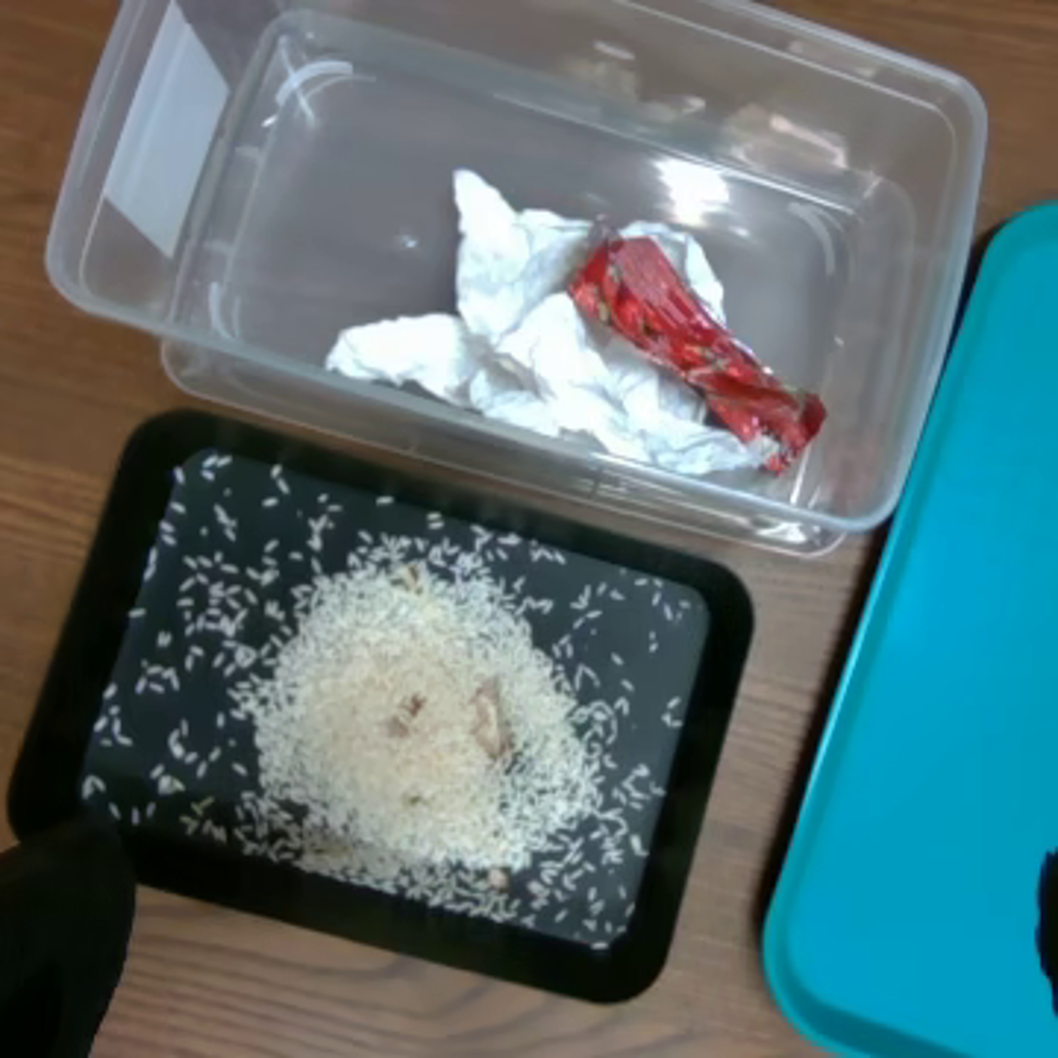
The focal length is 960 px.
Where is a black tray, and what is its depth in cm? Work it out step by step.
Location: (192, 865)
Edges: (69, 617), (704, 802)
Span in the image = √((704 - 69)² + (802 - 617)²) = 661 px
Actual span ≈ 28.7 cm
Distance from the camera = focal length · actual span / span in the image = 960 · 28.7 / 661 = 41.7 cm
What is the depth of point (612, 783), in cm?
42.8
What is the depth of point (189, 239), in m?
0.42
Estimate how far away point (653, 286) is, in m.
0.40
